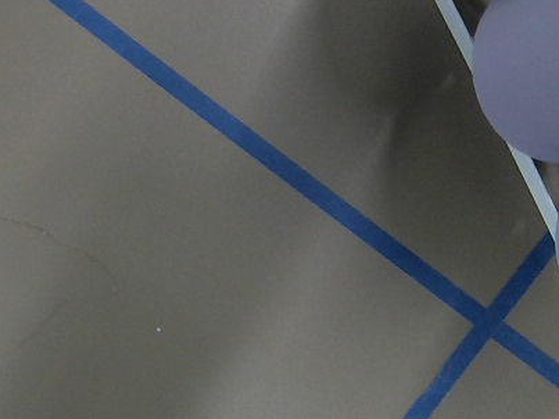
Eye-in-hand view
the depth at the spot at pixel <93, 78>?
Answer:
The camera is 300 millimetres from the spot at pixel <93, 78>.
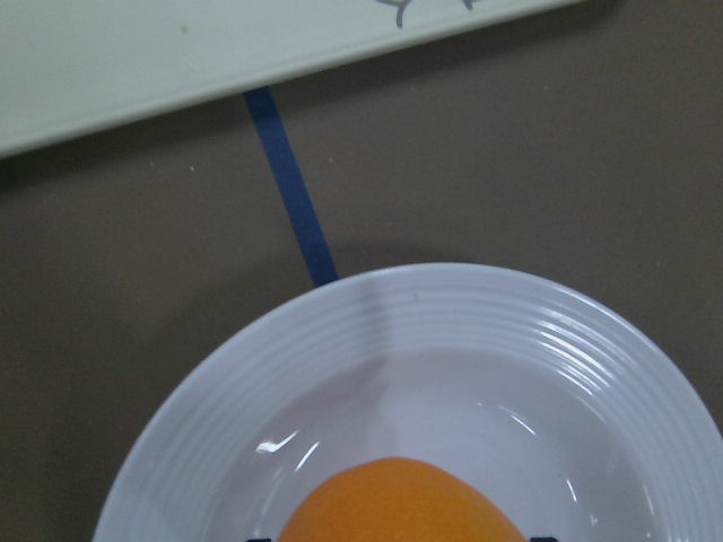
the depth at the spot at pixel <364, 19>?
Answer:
The camera is 188 millimetres from the spot at pixel <364, 19>.
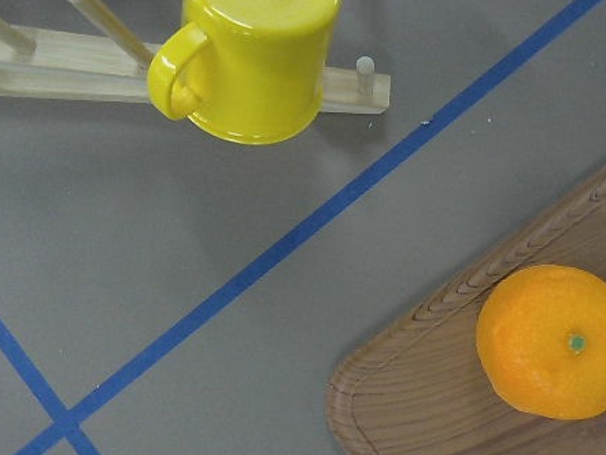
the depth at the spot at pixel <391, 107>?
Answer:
The camera is 362 millimetres from the spot at pixel <391, 107>.
